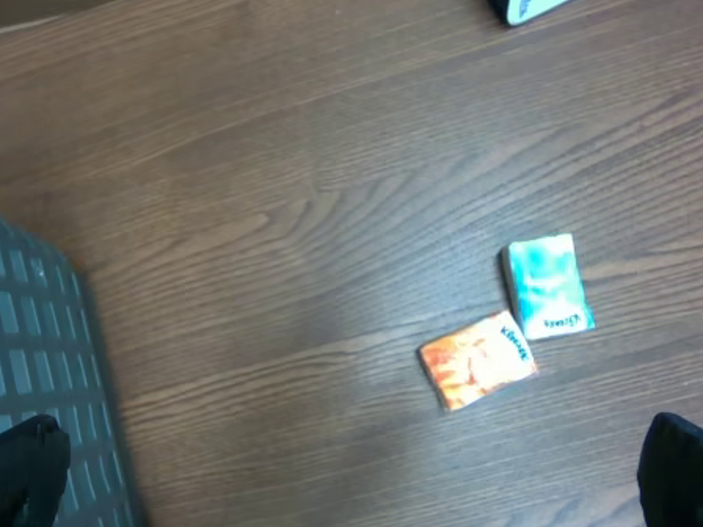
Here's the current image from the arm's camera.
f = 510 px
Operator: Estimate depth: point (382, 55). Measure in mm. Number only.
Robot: 457
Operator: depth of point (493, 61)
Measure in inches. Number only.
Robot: 17.7
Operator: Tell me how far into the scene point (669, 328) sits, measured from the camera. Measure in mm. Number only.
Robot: 401
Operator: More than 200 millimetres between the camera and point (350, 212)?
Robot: Yes.
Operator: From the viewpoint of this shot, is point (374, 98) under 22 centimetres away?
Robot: No.
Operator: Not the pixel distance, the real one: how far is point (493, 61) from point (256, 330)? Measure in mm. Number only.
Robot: 309
